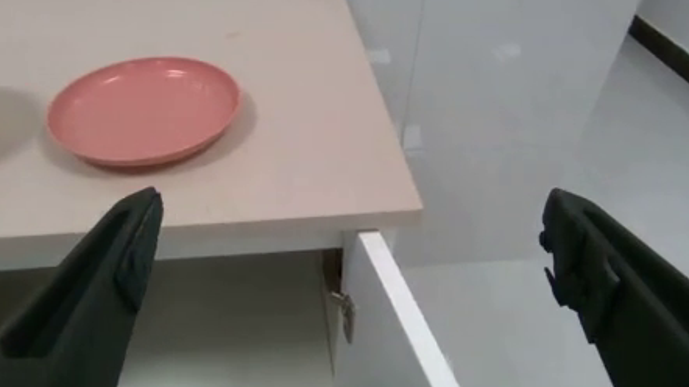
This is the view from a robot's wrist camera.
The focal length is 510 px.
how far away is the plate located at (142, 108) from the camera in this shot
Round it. 19 in
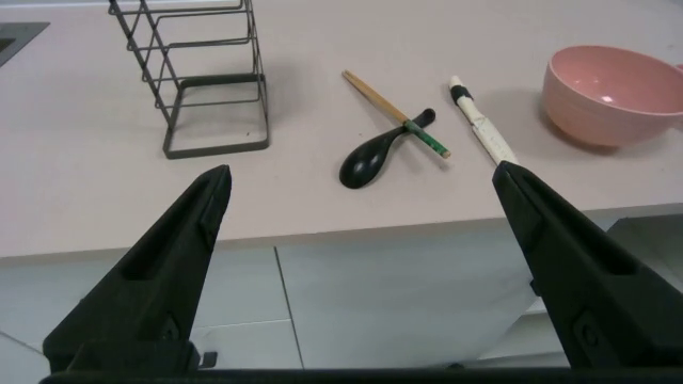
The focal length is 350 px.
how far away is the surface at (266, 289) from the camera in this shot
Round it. 16 in
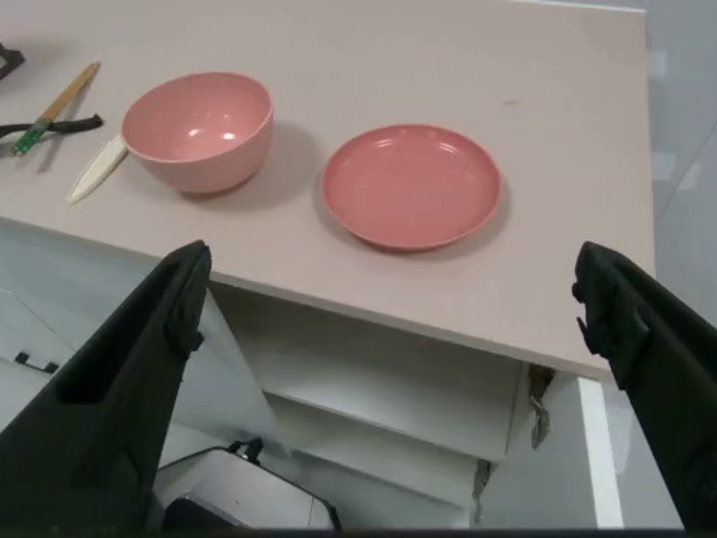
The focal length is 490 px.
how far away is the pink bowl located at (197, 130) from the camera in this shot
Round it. 21 in
